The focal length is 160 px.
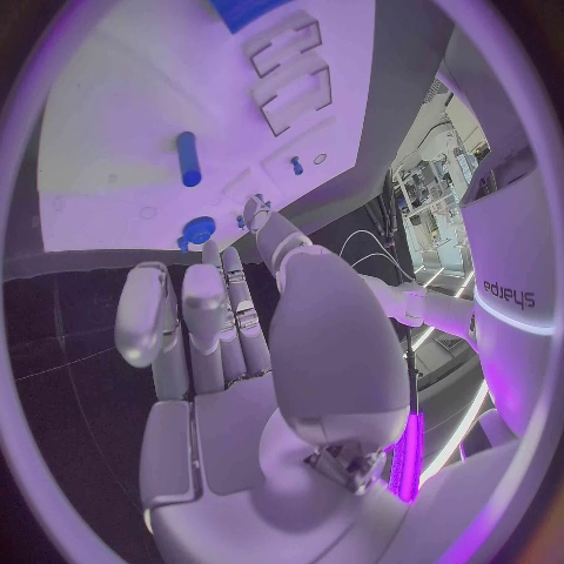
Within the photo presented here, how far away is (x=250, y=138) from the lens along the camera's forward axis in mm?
146

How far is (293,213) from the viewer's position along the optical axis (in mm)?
414

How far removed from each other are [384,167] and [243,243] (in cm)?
45.7

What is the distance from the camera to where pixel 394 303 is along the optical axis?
0.407 m

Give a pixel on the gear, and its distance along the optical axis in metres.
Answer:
[196,229], 0.241 metres

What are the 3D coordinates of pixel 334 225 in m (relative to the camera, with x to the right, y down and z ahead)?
(0.273, -0.217, 0.711)

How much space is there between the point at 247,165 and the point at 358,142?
202 millimetres

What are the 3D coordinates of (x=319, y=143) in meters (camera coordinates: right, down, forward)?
(0.060, -0.159, 0.191)

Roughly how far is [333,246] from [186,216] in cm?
66.4

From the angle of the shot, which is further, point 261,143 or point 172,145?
point 261,143

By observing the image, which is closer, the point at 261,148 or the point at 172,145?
the point at 172,145

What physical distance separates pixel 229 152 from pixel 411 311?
0.585 m

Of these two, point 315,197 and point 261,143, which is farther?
point 315,197

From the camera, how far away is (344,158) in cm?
24.9

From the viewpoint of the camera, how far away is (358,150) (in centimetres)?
24.2

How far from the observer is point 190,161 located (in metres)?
0.099

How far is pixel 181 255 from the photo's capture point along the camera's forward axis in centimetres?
33.2

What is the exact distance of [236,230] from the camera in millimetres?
352
